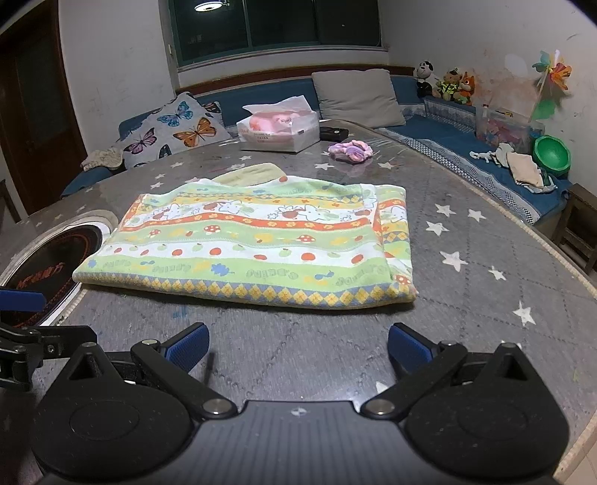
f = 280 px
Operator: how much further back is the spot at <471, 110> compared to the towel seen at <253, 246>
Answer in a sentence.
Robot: The depth gap between the towel seen at <253, 246> and the farther spot at <471, 110> is 117.4 cm.
